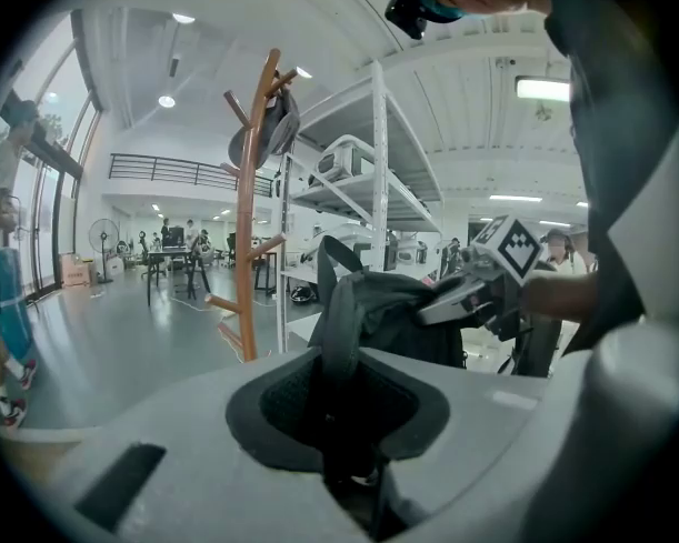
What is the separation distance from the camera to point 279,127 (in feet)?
0.877

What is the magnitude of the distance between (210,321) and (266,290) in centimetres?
108.8

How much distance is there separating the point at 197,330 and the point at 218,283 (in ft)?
5.865

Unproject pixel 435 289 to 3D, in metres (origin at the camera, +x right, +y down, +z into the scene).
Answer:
(0.147, 0.028, 0.241)

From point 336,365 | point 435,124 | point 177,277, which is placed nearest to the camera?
point 336,365

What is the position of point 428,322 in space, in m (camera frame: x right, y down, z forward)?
(0.113, 0.065, 0.196)

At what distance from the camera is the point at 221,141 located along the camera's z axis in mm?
3887

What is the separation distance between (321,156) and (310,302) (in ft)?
6.752

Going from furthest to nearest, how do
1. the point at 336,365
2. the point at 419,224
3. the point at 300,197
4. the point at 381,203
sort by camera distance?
the point at 419,224 → the point at 300,197 → the point at 381,203 → the point at 336,365

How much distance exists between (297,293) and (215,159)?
5.475 meters

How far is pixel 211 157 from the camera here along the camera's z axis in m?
3.925

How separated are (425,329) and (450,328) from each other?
36mm

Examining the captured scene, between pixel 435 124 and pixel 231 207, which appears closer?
pixel 435 124

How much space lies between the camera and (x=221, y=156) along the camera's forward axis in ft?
13.513

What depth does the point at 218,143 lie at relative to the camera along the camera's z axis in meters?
3.858

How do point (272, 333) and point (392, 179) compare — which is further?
point (272, 333)

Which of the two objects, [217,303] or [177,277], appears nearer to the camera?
[217,303]

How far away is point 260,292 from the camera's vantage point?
2.687m

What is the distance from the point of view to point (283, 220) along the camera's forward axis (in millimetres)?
870

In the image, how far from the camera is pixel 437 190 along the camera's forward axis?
5.107 feet

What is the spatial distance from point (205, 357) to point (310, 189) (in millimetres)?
1463

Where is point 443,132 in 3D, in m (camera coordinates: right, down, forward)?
(1.558, -2.026, 1.802)

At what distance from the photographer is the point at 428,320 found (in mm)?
196
